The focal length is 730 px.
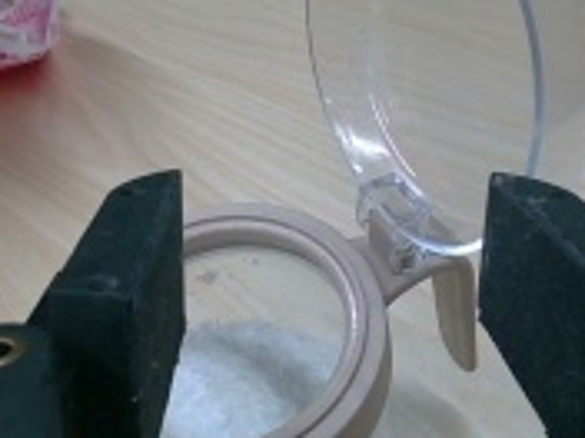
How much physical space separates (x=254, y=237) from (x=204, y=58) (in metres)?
0.242

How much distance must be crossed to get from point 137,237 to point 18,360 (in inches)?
0.80

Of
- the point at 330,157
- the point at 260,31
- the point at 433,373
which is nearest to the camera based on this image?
the point at 433,373

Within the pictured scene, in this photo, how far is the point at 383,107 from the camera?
7.07 inches

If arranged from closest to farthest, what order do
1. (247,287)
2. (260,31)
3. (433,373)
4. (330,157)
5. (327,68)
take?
(327,68) < (247,287) < (433,373) < (330,157) < (260,31)

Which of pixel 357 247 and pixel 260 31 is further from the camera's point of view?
pixel 260 31

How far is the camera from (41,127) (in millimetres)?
388

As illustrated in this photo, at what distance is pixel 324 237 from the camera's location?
0.608 ft

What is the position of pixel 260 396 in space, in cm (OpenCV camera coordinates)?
(-0.8, 4.5, 18.7)

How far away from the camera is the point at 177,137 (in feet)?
1.199

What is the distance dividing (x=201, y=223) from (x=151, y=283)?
0.117 m

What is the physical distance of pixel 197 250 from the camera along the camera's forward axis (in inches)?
7.84

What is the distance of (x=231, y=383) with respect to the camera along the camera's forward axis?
19.1 centimetres

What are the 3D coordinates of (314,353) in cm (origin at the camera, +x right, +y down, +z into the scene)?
(0.5, 3.4, 18.5)

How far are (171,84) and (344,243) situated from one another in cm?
24.3

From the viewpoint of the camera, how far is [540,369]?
87 mm

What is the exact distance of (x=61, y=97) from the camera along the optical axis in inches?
15.93

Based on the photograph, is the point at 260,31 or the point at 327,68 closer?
the point at 327,68

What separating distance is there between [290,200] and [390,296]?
15.1 cm

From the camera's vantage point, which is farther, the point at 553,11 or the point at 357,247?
the point at 357,247

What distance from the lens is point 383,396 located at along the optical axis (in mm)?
167

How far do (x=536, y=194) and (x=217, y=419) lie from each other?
116mm

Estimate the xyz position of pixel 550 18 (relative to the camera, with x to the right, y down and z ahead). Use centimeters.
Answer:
(3.9, -3.0, 10.8)
